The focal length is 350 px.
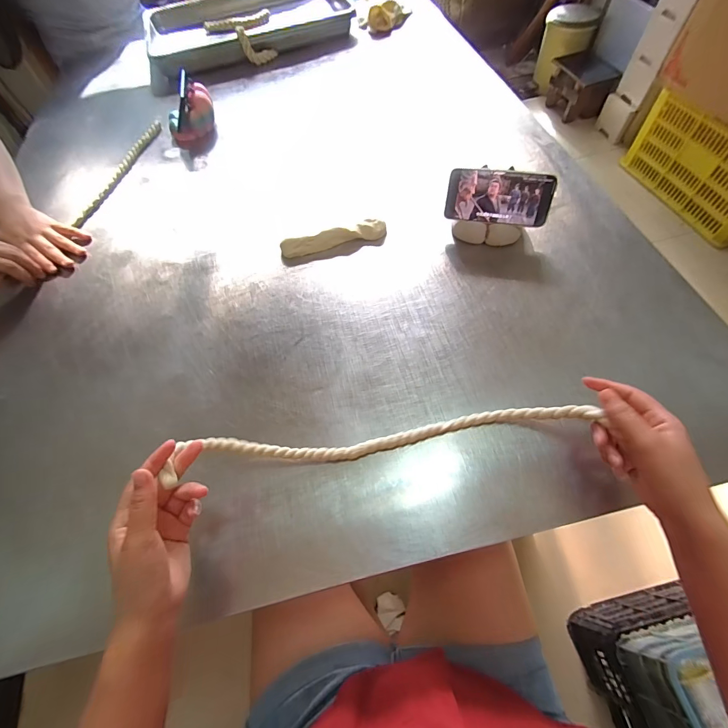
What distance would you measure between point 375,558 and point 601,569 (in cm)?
82.7

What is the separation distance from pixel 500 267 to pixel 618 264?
0.180 m

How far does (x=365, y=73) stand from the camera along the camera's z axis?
93.6 centimetres

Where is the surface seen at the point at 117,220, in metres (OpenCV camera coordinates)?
(-0.459, -0.267, 0.649)

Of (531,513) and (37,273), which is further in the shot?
(37,273)

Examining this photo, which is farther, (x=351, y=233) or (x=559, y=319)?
(x=351, y=233)

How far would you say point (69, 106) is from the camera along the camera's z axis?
2.914 feet

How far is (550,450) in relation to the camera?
408mm

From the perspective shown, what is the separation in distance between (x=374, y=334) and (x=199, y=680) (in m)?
1.466

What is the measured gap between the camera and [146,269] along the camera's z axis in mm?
580

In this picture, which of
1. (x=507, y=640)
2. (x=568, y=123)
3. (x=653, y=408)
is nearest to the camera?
(x=653, y=408)

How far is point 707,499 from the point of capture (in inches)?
11.97

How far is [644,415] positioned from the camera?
34.2cm

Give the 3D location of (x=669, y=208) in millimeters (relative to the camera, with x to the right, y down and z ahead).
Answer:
(1303, -664, 1484)

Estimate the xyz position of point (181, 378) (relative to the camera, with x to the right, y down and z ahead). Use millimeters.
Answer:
(-251, 19, 480)

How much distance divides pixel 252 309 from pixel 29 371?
1.065 ft

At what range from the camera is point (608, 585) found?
2.803 feet

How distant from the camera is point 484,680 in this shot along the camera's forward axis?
404mm

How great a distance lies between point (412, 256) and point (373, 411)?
272mm

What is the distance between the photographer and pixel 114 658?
263 millimetres

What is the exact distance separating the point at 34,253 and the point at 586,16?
9.151 feet

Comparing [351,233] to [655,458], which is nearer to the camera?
[655,458]

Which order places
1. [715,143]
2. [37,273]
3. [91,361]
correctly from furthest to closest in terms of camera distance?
[715,143]
[37,273]
[91,361]
